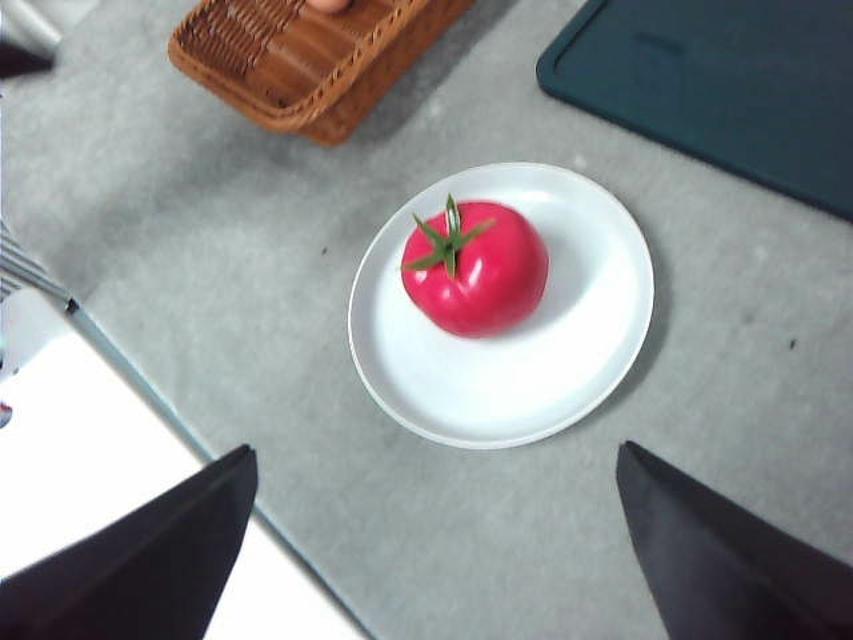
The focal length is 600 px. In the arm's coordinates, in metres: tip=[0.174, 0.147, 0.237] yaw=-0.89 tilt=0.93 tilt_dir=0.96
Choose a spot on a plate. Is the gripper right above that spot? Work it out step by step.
Plate: at (560, 362)
Where the gripper would land: (582, 576)
Gap right in the image ≈ 0.002 m
Gap up in the image ≈ 0.112 m
Image right, in the arm's axes = (cos(yaw), sin(yaw)) = (cos(-0.89), sin(-0.89)) = (0.629, -0.777)
Image up, in the arm's axes = (-sin(yaw), cos(yaw)) = (0.777, 0.629)
Move = gap right × image right + gap up × image up = 0.002 × (0.629, -0.777) + 0.112 × (0.777, 0.629) = (0.088, 0.069) m
Target = tip + move = (0.174, 0.147) + (0.088, 0.069) = (0.262, 0.216) m
Distance to move = √(0.088² + 0.069²) = 0.112 m
Lined up (within 0.02 m)? 0.112 ≥ 0.02, so no
